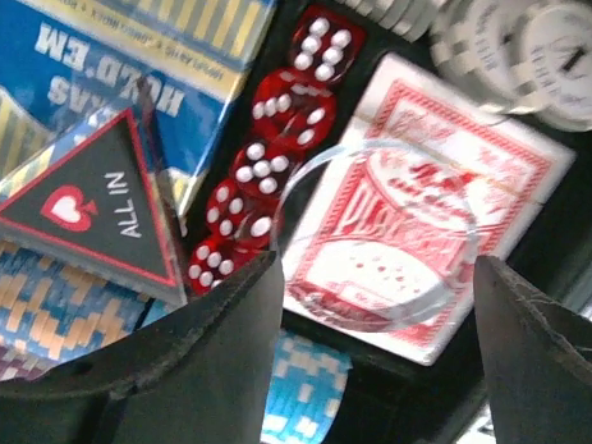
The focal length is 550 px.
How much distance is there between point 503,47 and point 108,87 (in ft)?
0.363

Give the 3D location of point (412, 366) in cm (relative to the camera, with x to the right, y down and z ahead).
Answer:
(4.2, 5.2, 19.6)

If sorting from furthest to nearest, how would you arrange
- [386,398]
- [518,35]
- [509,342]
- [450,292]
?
[386,398] → [450,292] → [518,35] → [509,342]

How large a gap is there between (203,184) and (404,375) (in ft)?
0.319

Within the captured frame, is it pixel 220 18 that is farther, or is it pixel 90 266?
pixel 90 266

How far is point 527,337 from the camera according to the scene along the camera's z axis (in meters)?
0.089

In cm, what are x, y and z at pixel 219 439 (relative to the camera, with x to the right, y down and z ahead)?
(-1.2, 3.7, 9.7)

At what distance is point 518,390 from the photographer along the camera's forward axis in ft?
0.312

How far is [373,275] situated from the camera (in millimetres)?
177

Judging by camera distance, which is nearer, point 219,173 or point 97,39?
point 97,39

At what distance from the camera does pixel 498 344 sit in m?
0.112

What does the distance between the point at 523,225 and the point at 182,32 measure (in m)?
0.114

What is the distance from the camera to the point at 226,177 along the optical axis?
0.176 meters

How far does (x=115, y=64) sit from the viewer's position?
15.8 centimetres

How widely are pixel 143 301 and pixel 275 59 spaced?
0.278 feet

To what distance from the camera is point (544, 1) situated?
14.4 cm

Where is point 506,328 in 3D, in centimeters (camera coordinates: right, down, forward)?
(4.1, 2.1, 10.3)

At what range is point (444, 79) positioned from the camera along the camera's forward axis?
15.0cm

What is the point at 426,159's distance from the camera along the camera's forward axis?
0.157m

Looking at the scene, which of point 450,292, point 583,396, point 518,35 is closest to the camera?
point 583,396

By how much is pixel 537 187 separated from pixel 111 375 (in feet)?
0.429

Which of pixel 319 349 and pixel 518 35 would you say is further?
pixel 319 349
